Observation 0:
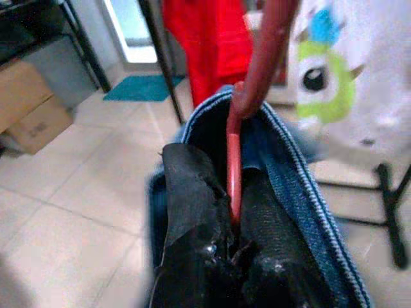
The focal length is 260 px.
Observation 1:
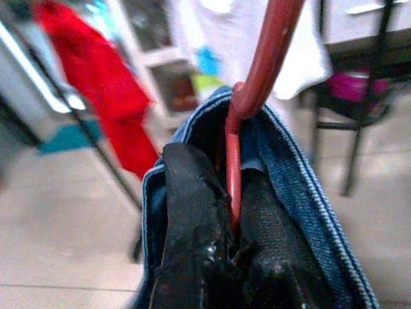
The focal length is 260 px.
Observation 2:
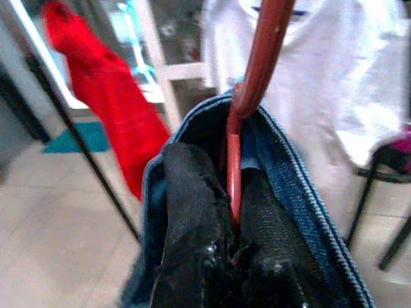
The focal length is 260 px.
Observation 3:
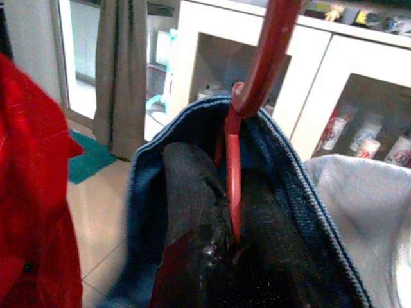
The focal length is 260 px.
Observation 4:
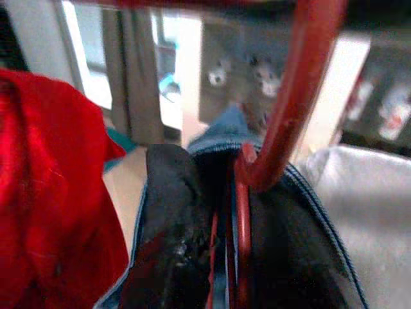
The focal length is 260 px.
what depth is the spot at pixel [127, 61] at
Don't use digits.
One hundred twenty centimetres
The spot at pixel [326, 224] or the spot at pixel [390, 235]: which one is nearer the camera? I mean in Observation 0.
The spot at pixel [326, 224]
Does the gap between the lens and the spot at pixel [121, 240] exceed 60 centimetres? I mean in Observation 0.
Yes
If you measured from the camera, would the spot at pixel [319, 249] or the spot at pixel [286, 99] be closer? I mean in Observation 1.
The spot at pixel [319, 249]
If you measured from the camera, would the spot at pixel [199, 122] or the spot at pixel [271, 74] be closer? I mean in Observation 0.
The spot at pixel [271, 74]
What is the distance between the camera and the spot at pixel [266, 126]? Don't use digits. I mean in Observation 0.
Nine centimetres
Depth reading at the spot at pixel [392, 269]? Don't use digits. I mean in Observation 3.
Sixteen centimetres
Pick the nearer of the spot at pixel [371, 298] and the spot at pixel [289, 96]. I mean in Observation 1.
The spot at pixel [371, 298]
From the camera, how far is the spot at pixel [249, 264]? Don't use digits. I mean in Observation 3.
Six centimetres
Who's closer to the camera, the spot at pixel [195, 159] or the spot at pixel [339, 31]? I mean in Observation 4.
The spot at pixel [339, 31]
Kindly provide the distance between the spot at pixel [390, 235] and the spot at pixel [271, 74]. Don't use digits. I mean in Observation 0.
Ninety-seven centimetres
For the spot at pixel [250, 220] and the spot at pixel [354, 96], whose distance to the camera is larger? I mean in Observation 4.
The spot at pixel [354, 96]
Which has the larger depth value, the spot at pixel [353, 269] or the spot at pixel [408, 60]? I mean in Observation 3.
The spot at pixel [408, 60]
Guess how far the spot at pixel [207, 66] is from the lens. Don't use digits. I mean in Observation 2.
Fifty-nine centimetres
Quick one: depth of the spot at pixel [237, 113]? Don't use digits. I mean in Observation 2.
Eight centimetres
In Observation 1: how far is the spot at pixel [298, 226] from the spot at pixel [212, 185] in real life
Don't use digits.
Three centimetres
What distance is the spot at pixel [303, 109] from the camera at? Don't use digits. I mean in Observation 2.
Forty-nine centimetres
